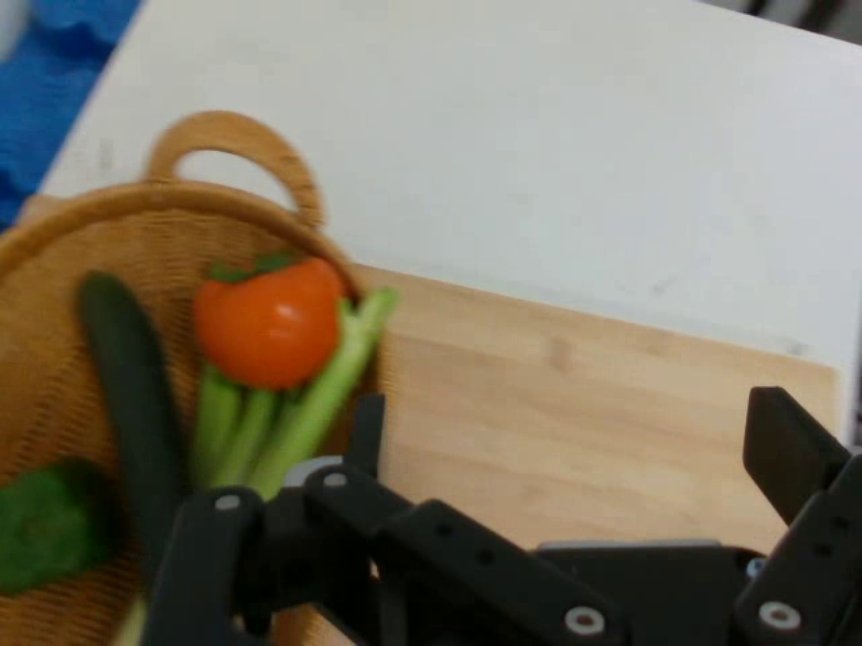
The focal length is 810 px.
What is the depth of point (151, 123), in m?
0.599
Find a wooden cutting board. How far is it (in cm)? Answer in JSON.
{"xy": [594, 416], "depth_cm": 53.4}
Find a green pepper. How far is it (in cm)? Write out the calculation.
Position in the image: (47, 525)
Opposite edges: (34, 470), (70, 577)
Size in the image = √((70 − 34)² + (577 − 470)²) = 113 px
True size ≈ 5.7 cm
Depth = focal length × true size ÷ size in the image = 810 × 5.7 ÷ 113 = 40.9 cm
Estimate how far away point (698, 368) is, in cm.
55.3
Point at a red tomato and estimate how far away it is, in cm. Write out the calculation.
Position in the image: (270, 320)
Opposite edges: (201, 345), (338, 314)
Size in the image = √((338 − 201)² + (345 − 314)²) = 140 px
True size ≈ 8.0 cm
Depth = focal length × true size ÷ size in the image = 810 × 8.0 ÷ 140 = 46.3 cm
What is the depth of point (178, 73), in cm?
61.7
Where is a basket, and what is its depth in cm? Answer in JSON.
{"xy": [80, 229], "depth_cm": 49.8}
